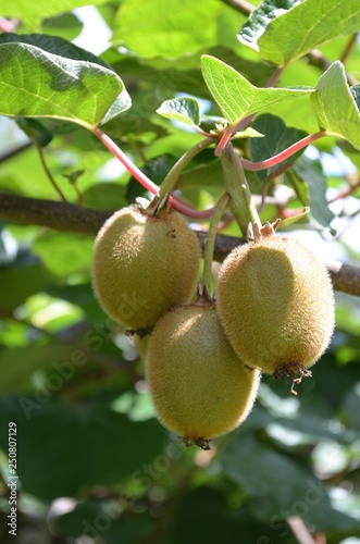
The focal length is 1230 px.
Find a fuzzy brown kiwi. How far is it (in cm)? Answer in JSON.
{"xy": [276, 305], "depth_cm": 51.6}
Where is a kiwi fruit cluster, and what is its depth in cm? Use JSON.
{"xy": [203, 328], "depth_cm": 53.9}
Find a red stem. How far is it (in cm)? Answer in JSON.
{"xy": [146, 178], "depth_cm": 58.6}
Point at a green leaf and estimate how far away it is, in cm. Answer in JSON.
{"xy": [241, 90], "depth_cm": 53.2}
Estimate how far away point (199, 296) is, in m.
0.56
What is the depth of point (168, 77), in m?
0.76
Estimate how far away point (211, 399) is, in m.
0.53
